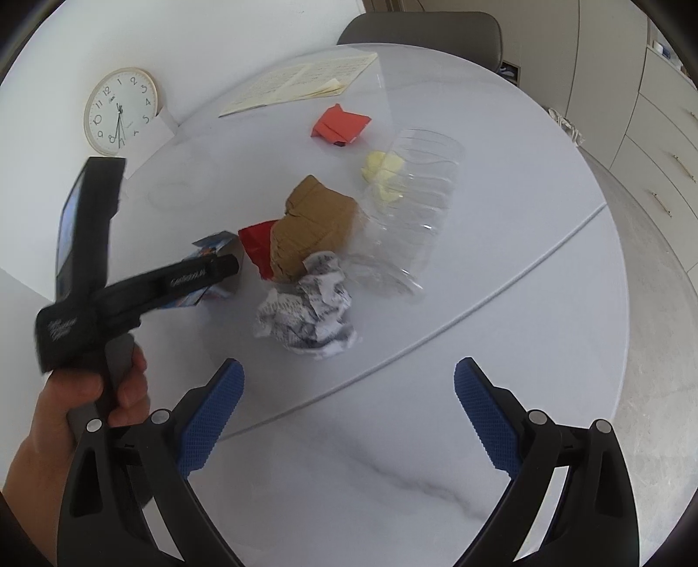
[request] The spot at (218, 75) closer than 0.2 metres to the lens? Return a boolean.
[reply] False
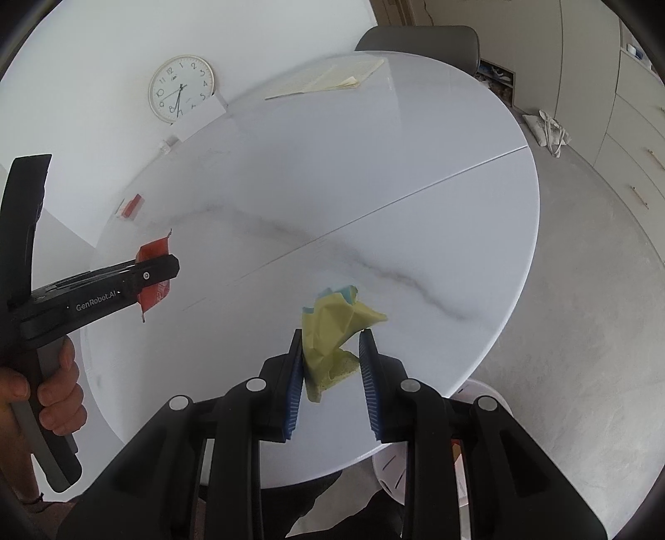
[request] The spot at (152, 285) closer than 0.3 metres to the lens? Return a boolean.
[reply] True
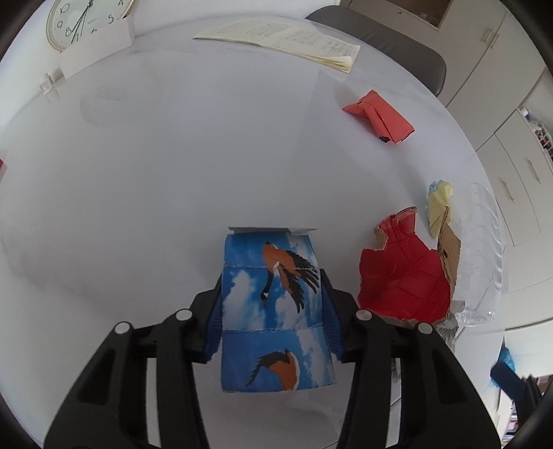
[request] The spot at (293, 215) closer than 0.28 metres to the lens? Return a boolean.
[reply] True
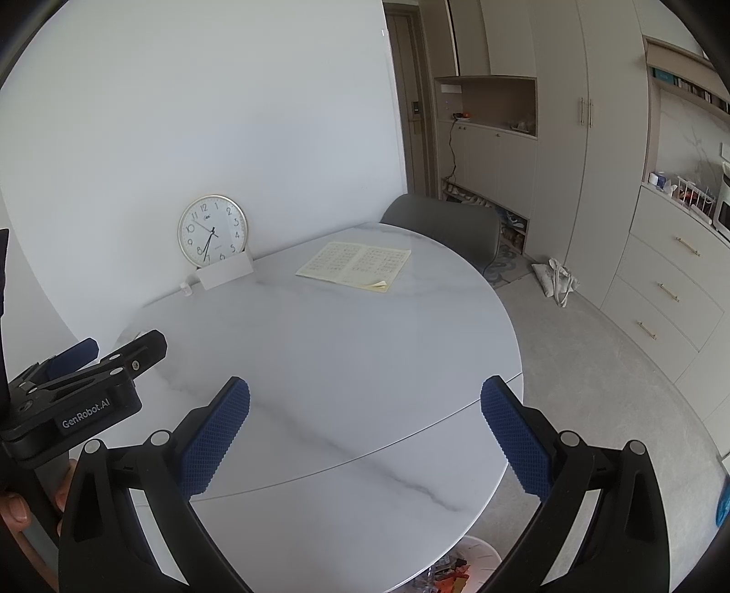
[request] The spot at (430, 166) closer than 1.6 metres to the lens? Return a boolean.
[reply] False
